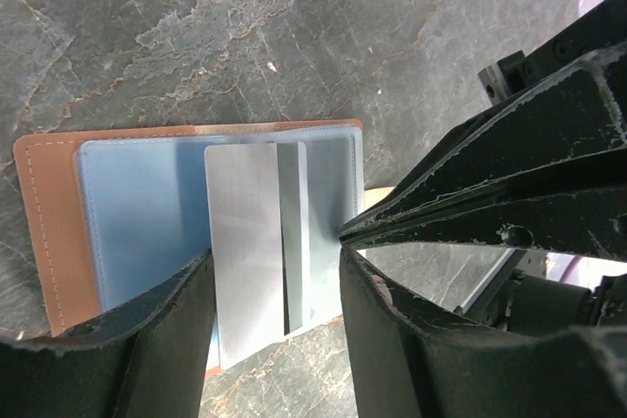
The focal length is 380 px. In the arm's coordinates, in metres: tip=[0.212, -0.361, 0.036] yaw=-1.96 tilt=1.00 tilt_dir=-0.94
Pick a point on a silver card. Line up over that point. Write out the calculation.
Silver card: pixel (242, 252)
Spot straight below the gripper: (260, 252)
Gap right in the picture ≈ -0.009 m
Gap up in the picture ≈ 0.001 m
Picture right, in the arm's axes = (cos(yaw), sin(yaw)) = (cos(-1.96), sin(-1.96)) = (-0.379, -0.925)
Picture up, in the arm's axes = (-sin(yaw), cos(yaw)) = (0.925, -0.379)
Move = gap right × picture right + gap up × picture up = -0.009 × (-0.379, -0.925) + 0.001 × (0.925, -0.379) = (0.004, 0.008) m
Target = tip + move = (0.212, -0.361) + (0.004, 0.008) = (0.216, -0.353) m
Length of the move = √(0.004² + 0.008²) = 0.009 m
Lined up to begin with (within 0.02 m)? 0.009 < 0.02, so yes
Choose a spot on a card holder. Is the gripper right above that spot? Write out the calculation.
Card holder: pixel (50, 226)
Spot straight below the gripper: (260, 252)
Gap right in the picture ≈ -0.074 m
Gap up in the picture ≈ 0.016 m
Picture right, in the arm's axes = (cos(yaw), sin(yaw)) = (cos(-1.96), sin(-1.96)) = (-0.379, -0.925)
Picture up, in the arm's axes = (-sin(yaw), cos(yaw)) = (0.925, -0.379)
Move = gap right × picture right + gap up × picture up = -0.074 × (-0.379, -0.925) + 0.016 × (0.925, -0.379) = (0.043, 0.062) m
Target = tip + move = (0.212, -0.361) + (0.043, 0.062) = (0.255, -0.299) m
Length of the move = √(0.043² + 0.062²) = 0.075 m
Lined up (within 0.02 m)? 0.075 ≥ 0.02, so no
